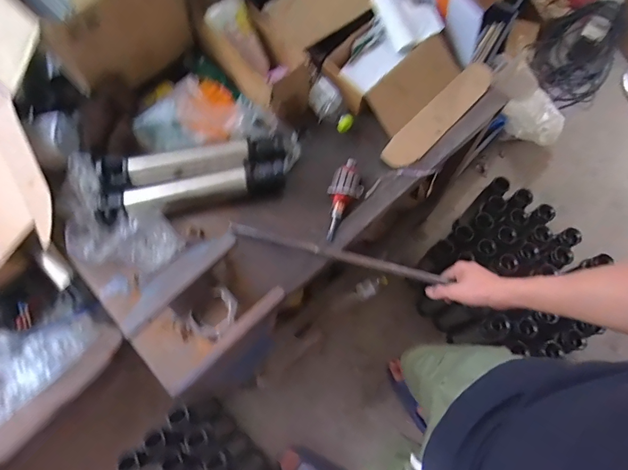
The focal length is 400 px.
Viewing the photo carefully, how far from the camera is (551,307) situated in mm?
565

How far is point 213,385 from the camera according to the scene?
131.1cm

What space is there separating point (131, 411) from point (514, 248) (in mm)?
1351

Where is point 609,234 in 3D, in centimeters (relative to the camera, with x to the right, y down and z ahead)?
(134.9, -0.4, 183.4)

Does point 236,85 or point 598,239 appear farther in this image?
point 598,239

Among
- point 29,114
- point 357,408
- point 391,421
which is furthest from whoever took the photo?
point 357,408

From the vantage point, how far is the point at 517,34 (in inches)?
76.55

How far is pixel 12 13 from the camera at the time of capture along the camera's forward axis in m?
0.68

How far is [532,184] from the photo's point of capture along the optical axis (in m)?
1.81

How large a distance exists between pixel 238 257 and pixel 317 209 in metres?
0.19

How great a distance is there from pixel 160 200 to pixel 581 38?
2200 mm

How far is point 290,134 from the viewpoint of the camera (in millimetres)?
891

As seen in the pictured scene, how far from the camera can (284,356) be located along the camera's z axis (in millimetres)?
1395

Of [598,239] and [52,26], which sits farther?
[598,239]

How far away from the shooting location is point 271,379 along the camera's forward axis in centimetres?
136.4

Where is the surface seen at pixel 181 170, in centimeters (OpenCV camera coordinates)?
(-26.7, -13.1, 81.1)

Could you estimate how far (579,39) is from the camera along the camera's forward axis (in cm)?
197.3

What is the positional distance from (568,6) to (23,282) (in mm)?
2547

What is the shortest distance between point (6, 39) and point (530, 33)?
212.4 cm

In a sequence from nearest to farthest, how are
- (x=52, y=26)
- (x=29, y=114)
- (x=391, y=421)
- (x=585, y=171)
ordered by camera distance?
(x=52, y=26)
(x=29, y=114)
(x=391, y=421)
(x=585, y=171)

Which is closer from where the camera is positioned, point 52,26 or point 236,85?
point 52,26

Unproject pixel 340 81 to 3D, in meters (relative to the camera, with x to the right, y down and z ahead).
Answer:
(0.057, -0.336, 0.874)

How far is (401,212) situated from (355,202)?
0.59 metres
